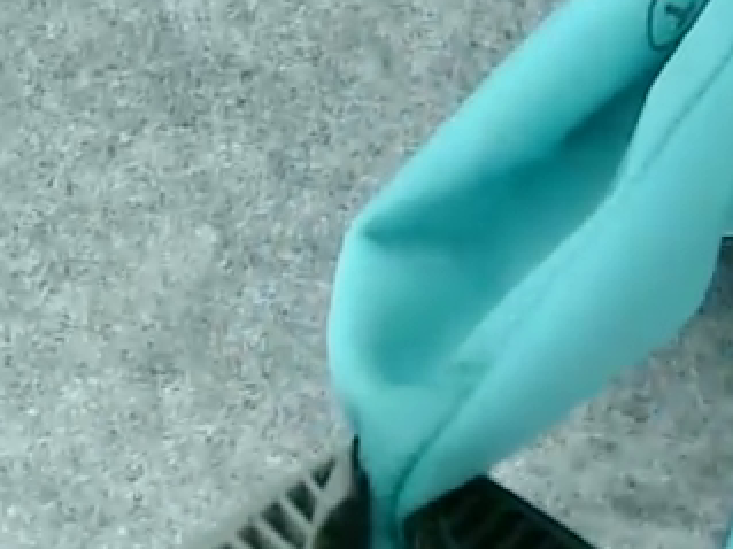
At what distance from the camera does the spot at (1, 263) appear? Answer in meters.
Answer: The depth is 0.212 m.
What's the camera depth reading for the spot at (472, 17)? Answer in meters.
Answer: Estimated at 0.191 m.
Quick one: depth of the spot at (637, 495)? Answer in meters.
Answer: The spot at (637, 495) sits about 0.182 m away.
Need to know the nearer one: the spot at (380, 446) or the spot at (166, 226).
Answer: The spot at (380, 446), I think.
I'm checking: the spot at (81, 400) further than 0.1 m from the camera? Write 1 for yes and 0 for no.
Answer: 1
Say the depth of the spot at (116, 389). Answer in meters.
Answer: About 0.206 m from the camera.
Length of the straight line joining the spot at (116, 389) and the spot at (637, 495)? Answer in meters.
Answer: They're about 0.101 m apart.
